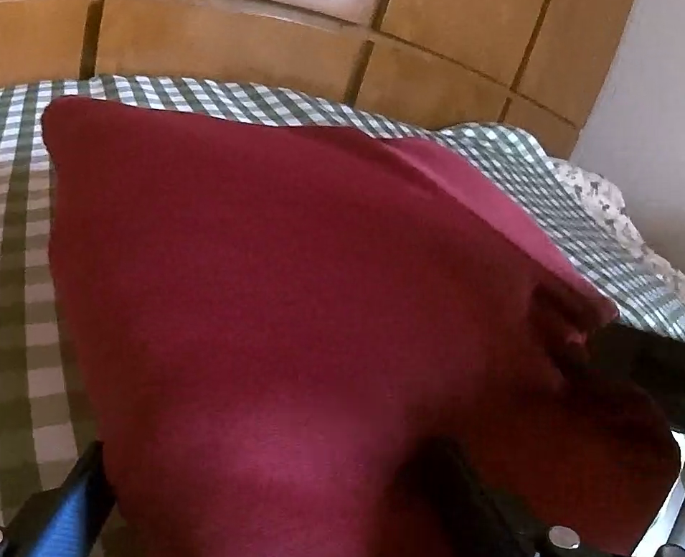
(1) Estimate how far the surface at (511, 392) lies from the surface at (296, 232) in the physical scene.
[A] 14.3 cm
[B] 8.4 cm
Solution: B
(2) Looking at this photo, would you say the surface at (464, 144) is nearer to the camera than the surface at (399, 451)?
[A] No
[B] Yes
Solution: A
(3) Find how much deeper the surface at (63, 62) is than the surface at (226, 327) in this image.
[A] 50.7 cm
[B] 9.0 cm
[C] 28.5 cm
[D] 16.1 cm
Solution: C
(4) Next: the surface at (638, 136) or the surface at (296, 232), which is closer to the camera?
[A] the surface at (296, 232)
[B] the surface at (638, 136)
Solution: A
